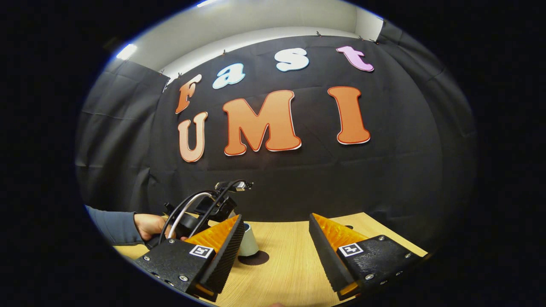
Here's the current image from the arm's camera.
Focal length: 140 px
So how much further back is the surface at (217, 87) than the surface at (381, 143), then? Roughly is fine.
Something like 10 in.

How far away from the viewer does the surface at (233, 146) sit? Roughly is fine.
24 in from the camera.

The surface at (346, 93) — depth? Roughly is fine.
Roughly 19 in.

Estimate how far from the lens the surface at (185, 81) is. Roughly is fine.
31 in, roughly.

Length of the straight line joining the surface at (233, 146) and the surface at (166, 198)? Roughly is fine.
I'd say 31 in.

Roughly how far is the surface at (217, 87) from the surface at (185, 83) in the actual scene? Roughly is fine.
Estimated: 18 in.

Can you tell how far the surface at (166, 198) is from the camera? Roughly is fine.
It's about 31 in away.

